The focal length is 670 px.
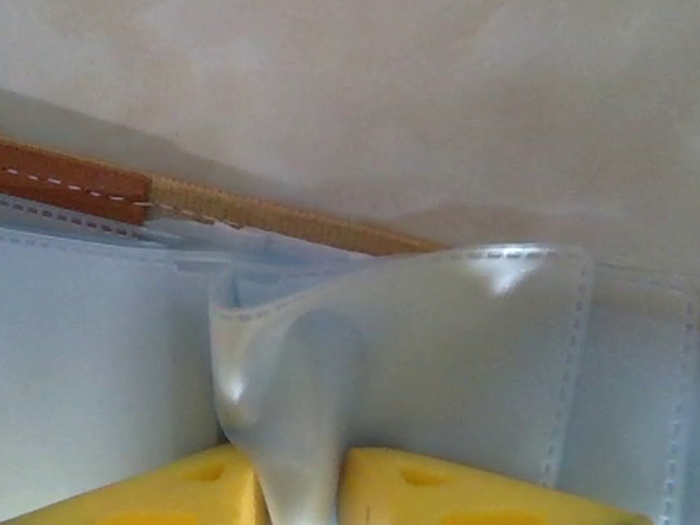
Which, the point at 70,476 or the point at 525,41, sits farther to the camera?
the point at 70,476

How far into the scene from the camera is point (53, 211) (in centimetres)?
8.7

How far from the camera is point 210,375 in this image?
0.087 meters

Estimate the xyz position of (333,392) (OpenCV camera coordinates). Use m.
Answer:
(-0.002, 0.016, 0.083)

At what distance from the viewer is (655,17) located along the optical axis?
70 mm

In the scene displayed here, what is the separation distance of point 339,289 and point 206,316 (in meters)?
0.018

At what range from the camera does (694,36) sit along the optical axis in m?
0.070

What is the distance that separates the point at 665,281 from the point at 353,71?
0.144 ft

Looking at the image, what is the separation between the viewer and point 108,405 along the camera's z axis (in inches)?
3.53

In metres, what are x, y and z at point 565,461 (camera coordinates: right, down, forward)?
(0.026, 0.024, 0.082)

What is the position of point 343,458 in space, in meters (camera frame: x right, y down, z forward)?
(-0.001, 0.025, 0.086)

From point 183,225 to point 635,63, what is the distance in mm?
57

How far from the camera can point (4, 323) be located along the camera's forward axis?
0.089 meters

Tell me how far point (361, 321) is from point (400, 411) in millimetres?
13

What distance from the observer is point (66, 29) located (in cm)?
8.6

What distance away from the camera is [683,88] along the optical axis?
0.235ft

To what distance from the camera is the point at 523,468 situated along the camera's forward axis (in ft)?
0.272

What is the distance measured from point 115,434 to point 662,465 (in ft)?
0.228

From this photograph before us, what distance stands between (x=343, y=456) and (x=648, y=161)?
0.051 meters
